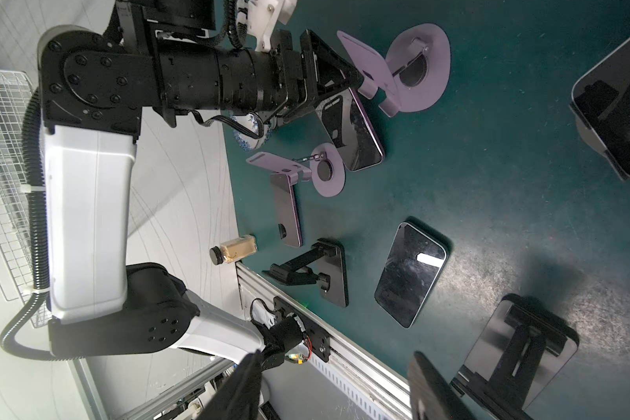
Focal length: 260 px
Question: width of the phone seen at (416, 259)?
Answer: About 7.0 centimeters.

